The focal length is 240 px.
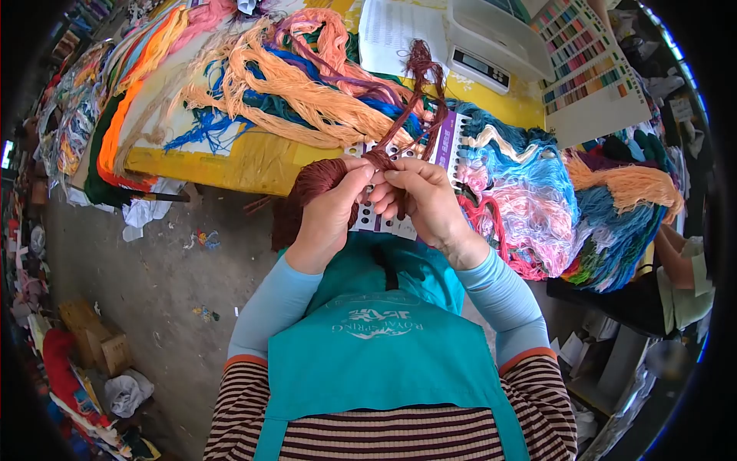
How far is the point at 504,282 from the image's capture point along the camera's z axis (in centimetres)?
27.4

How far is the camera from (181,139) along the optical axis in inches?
14.50

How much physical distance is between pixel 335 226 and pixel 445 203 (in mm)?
122

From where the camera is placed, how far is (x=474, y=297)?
30.4cm

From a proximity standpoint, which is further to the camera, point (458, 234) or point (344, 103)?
point (344, 103)

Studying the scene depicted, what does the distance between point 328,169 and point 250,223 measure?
909 millimetres

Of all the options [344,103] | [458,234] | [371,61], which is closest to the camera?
[458,234]

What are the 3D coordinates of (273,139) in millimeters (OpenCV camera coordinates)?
(-156, -155, 386)

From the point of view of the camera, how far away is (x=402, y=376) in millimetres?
185

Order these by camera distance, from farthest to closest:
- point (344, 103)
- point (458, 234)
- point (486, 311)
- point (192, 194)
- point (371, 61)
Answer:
point (192, 194) > point (371, 61) > point (344, 103) > point (486, 311) > point (458, 234)

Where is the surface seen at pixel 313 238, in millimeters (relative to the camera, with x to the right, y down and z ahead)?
(-50, 14, 255)

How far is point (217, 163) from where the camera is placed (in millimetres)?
375

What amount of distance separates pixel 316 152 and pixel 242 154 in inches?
5.51

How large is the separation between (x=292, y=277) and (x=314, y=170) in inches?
5.17

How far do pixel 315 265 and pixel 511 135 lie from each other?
419 mm

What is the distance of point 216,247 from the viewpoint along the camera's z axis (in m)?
1.025

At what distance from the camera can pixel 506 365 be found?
222 millimetres

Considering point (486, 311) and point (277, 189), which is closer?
point (486, 311)

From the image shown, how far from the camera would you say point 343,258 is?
55.0 centimetres

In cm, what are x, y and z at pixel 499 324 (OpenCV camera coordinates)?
(21.1, 14.9, 29.1)

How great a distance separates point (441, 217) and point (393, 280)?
220mm

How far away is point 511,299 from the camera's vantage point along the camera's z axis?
27.4 cm
